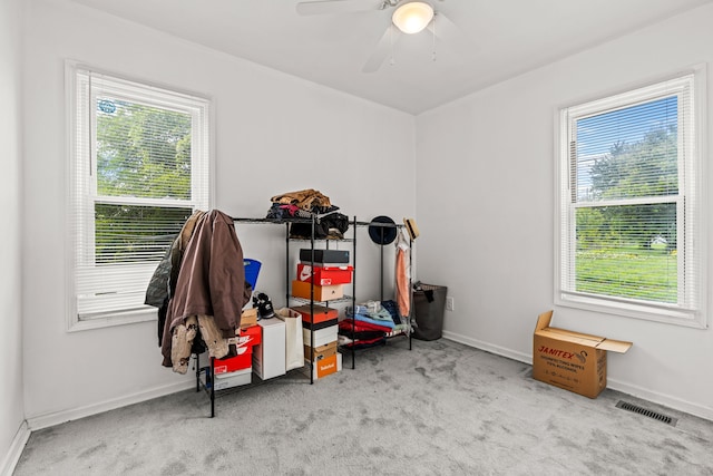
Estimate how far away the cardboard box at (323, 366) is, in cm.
289.5
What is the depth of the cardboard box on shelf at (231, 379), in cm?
247.2
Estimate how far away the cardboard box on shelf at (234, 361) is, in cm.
245.7
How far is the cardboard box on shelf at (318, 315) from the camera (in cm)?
288.5
